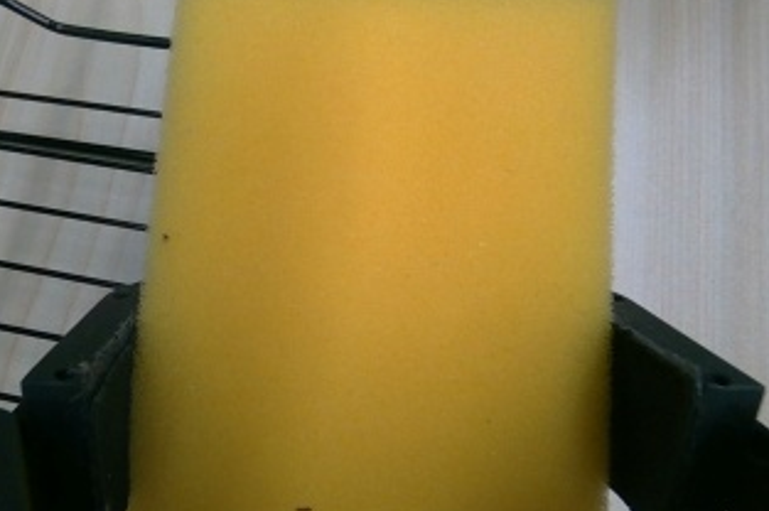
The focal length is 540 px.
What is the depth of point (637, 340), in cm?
7.4
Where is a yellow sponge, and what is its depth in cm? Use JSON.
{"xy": [367, 433], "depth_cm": 7.0}
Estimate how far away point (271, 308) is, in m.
0.071
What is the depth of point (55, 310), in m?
0.179
